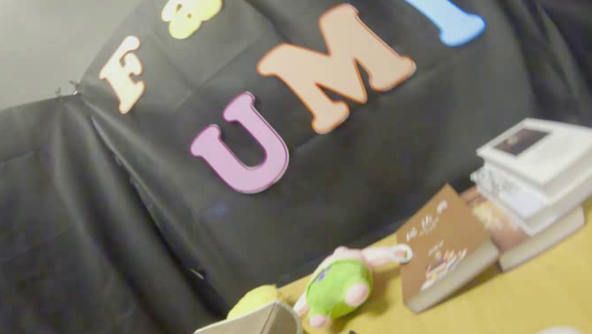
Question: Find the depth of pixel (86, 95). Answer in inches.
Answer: I'd say 47.4 in.

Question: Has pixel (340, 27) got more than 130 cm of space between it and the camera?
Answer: nope

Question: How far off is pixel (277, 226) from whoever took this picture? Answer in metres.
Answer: Somewhere near 0.985 m.

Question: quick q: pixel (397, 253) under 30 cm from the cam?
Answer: nope

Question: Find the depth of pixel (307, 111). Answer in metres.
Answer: It's 0.887 m away.

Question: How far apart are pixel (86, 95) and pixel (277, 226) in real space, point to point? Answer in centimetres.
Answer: Looks like 125.4 cm.

